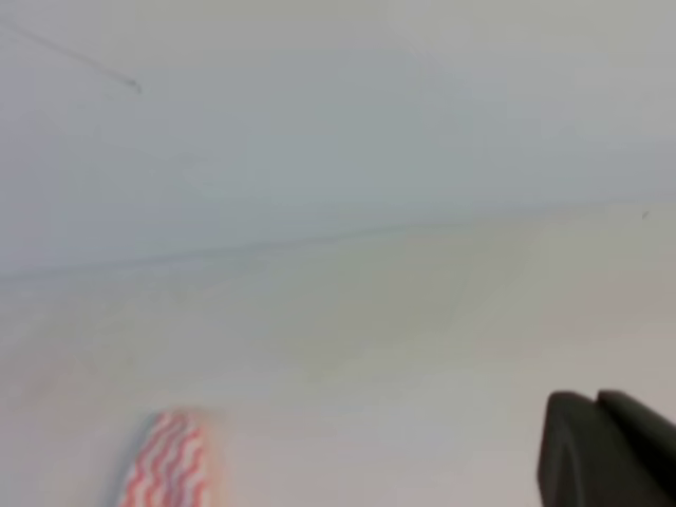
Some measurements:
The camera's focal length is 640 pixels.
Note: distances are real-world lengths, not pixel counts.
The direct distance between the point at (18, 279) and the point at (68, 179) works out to 14 cm.
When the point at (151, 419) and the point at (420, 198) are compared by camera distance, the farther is the point at (420, 198).
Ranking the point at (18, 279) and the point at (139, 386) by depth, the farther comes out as the point at (18, 279).
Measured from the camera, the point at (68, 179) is 53 cm away.
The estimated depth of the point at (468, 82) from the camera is 50 cm.
